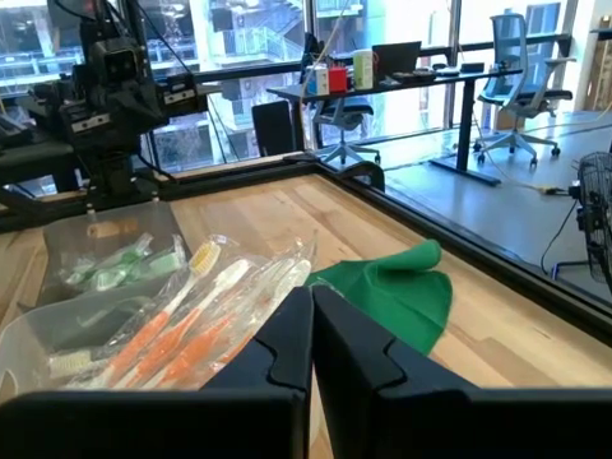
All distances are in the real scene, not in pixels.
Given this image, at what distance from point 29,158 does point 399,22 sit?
3.910 metres

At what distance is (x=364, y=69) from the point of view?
257.3 centimetres

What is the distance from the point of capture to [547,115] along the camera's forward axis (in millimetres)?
4608

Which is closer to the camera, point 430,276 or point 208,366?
point 208,366

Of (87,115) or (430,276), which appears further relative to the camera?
(87,115)

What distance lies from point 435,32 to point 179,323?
15.359 ft

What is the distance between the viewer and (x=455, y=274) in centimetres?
45.7

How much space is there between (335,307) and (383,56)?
290.7 centimetres

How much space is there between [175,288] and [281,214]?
34.1 cm

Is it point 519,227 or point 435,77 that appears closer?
point 519,227

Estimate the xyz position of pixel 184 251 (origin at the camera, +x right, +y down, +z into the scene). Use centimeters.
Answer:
(-10.4, 1.9, 34.5)

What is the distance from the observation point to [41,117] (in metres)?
1.003

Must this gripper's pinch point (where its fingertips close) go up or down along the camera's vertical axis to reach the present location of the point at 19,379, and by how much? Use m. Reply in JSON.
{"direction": "down", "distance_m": 0.083}

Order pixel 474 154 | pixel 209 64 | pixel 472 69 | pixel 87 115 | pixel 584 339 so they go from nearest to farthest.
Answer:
pixel 584 339
pixel 87 115
pixel 472 69
pixel 209 64
pixel 474 154

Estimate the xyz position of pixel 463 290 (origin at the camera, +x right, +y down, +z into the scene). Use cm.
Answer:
(15.8, 6.1, 42.9)

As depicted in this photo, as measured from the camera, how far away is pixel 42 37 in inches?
120.28

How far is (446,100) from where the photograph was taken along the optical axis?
14.918ft

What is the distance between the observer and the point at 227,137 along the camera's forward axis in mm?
3612

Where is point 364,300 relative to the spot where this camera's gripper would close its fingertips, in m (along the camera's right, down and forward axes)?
(0.052, 0.049, 0.290)

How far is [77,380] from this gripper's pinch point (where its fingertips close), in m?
0.256

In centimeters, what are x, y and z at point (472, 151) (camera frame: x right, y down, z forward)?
(155.7, -73.8, 399.9)

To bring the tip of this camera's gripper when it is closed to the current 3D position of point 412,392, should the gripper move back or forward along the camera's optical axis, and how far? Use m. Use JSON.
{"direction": "back", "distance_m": 0.054}

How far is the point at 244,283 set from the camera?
30.4 cm

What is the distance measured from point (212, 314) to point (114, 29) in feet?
1.511

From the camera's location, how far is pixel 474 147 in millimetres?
4044

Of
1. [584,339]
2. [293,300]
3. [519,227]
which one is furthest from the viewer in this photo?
[519,227]

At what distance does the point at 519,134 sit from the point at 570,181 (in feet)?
3.212
